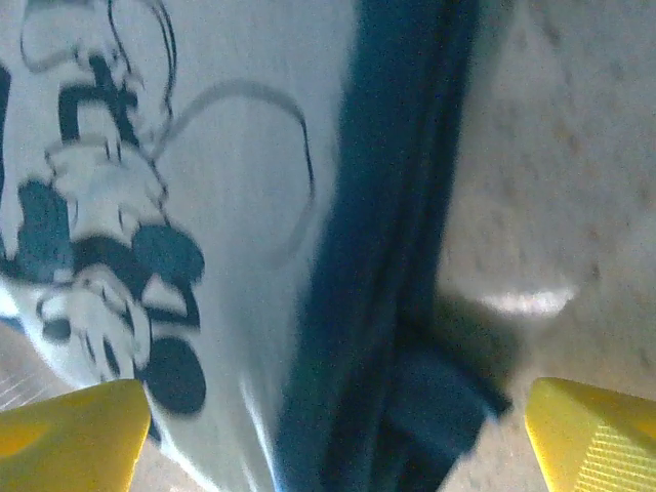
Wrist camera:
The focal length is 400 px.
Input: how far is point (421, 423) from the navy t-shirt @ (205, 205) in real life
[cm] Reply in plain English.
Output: Somewhere around 7.9 cm.
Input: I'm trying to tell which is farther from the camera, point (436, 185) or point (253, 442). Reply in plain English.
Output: Point (253, 442) sits farther back.
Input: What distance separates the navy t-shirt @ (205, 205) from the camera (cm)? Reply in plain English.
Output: 9.5 cm, roughly.
